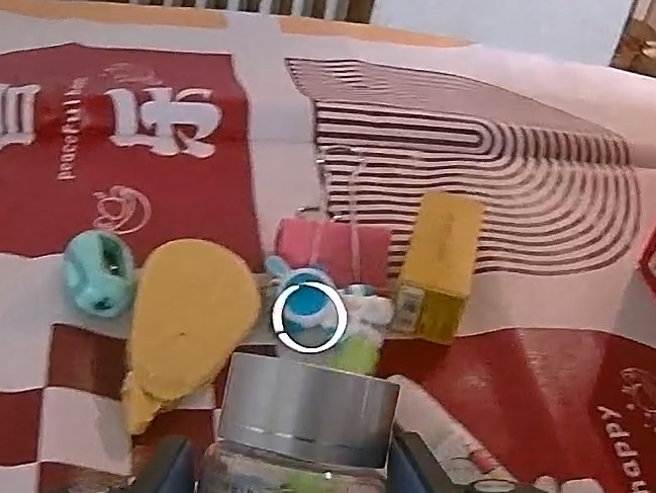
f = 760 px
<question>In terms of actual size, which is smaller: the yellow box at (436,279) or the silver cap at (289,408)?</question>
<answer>silver cap</answer>
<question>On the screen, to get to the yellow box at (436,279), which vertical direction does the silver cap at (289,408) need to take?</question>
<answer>up</answer>
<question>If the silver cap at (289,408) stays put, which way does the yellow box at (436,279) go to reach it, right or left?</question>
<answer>left</answer>
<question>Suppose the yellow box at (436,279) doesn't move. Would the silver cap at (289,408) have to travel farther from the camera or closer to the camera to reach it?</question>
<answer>farther</answer>
